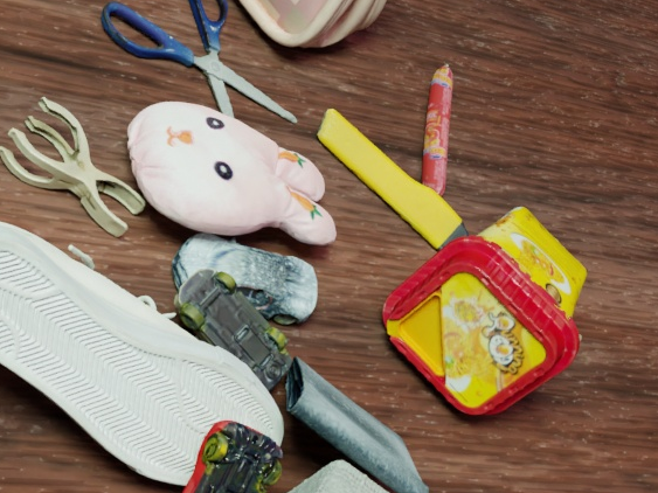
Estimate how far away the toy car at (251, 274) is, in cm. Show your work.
Endpoints: (177, 250), (317, 301)
Real size ~ 10.2 cm
Size in pixels = sqrt((317 - 177)**2 + (301 - 250)**2) = 149 px
Focal length ~ 1070 px
Depth = focal length * real size / size in pixels = 1070 * 10.2 / 149 = 73.2 cm
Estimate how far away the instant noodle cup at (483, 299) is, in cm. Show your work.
Endpoints: (424, 377), (567, 250)
Real size ~ 13.8 cm
Size in pixels = sqrt((567 - 424)**2 + (377 - 250)**2) = 191 px
Depth = focal length * real size / size in pixels = 1070 * 13.8 / 191 = 77.3 cm
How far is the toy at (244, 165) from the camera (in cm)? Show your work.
Endpoints: (128, 155), (324, 185)
Real size ~ 14.0 cm
Size in pixels = sqrt((324 - 128)**2 + (185 - 155)**2) = 198 px
Depth = focal length * real size / size in pixels = 1070 * 14.0 / 198 = 75.7 cm
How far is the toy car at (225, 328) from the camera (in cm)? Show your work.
Endpoints: (180, 285), (291, 366)
Real size ~ 9.0 cm
Size in pixels = sqrt((291 - 180)**2 + (366 - 285)**2) = 137 px
Depth = focal length * real size / size in pixels = 1070 * 9.0 / 137 = 70.3 cm
